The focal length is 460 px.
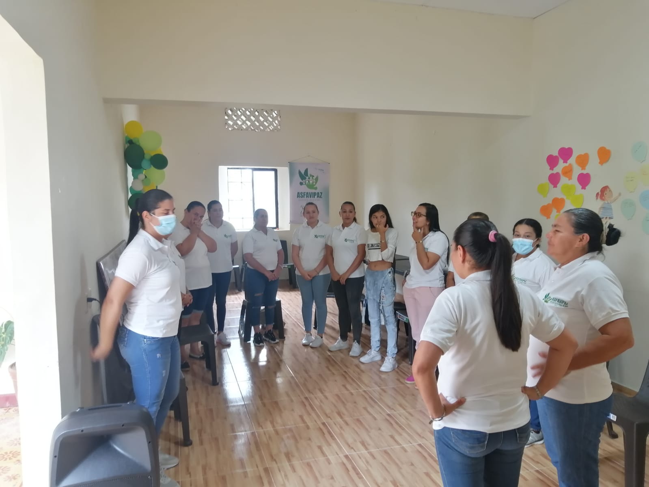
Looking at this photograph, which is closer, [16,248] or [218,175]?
[16,248]

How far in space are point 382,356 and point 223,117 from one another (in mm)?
4996

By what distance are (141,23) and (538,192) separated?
3.44 metres

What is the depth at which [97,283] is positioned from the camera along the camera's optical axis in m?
2.63

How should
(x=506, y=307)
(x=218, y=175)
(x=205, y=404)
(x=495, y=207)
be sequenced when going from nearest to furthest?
(x=506, y=307) < (x=205, y=404) < (x=495, y=207) < (x=218, y=175)

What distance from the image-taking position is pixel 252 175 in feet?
26.2

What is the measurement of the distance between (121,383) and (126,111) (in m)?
3.18

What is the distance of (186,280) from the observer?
3.90m

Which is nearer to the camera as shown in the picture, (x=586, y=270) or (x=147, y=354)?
(x=586, y=270)

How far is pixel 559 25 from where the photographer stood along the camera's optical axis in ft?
12.4

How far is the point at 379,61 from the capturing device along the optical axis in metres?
3.66

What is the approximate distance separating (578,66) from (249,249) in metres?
3.24

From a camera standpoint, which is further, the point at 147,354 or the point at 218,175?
the point at 218,175

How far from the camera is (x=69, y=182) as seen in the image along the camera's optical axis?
2086 millimetres

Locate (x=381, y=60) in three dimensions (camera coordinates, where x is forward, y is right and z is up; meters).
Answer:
(3.66, 0.45, 1.46)

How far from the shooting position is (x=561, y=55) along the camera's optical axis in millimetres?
3764

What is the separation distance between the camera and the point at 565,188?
3736mm

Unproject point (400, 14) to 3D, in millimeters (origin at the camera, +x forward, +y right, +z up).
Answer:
(3676, 613, 1837)

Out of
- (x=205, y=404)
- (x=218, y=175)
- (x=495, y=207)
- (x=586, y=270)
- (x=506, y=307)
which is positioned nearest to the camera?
(x=506, y=307)

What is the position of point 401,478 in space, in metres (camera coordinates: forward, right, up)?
(2.37, 0.40, -1.22)

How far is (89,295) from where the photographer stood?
242 cm

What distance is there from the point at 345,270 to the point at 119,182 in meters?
2.07

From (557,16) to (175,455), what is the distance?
431 centimetres
